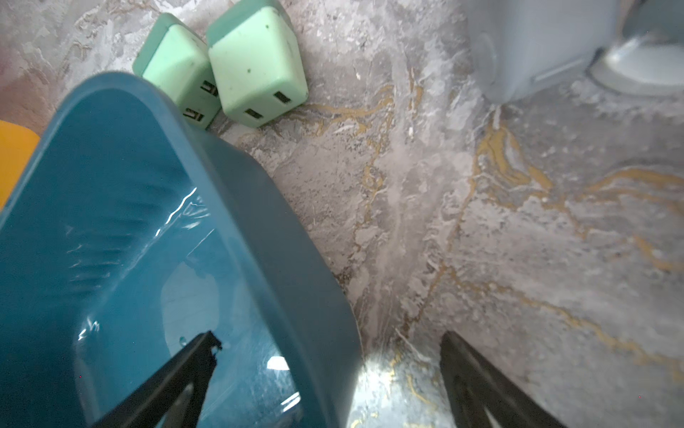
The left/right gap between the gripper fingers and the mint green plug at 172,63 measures 87 mm to the left.
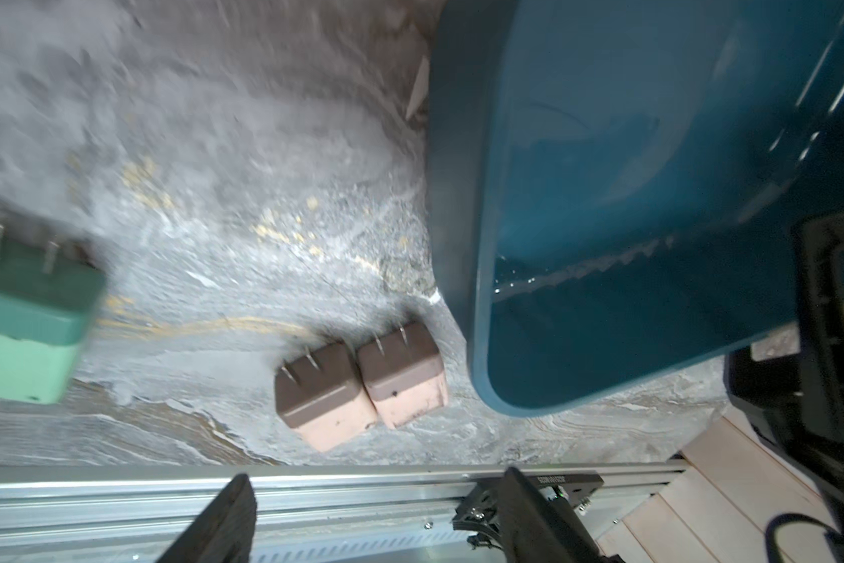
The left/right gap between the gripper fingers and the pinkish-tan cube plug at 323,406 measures 27 mm to the left.
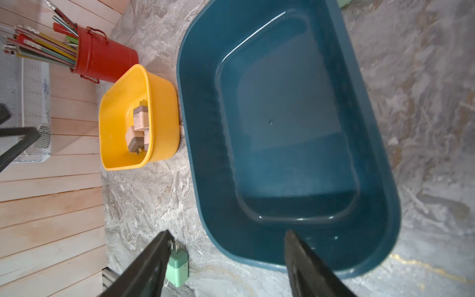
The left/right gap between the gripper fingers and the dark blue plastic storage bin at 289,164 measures 68 mm to the right.
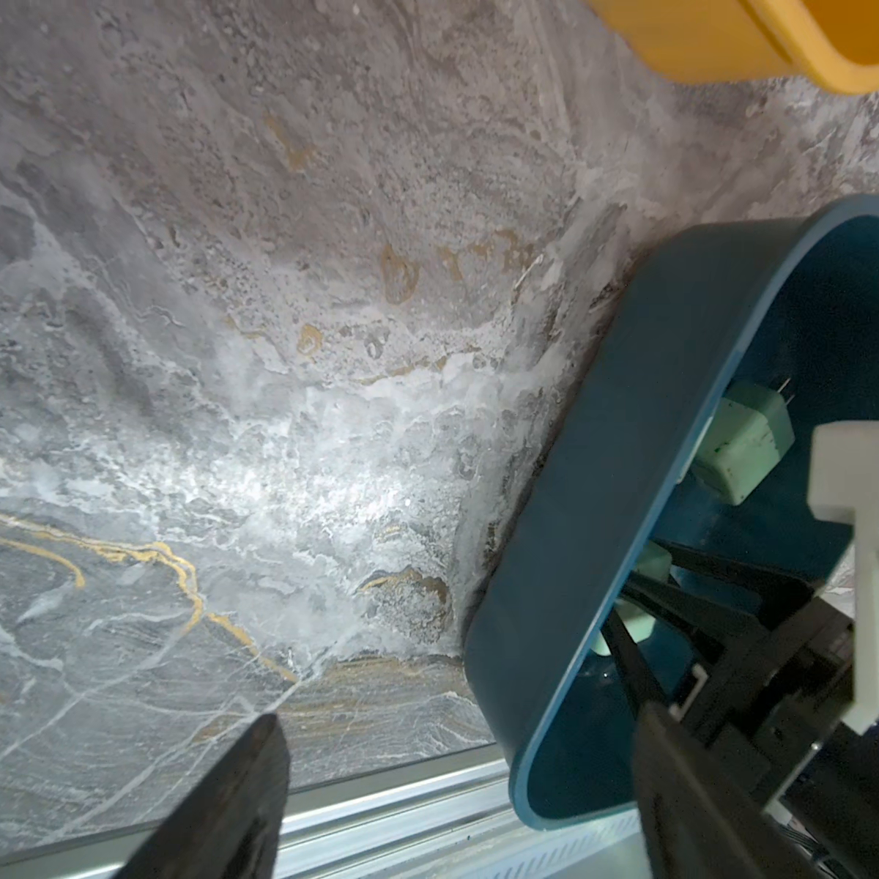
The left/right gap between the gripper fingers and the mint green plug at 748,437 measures 133 mm to the right.
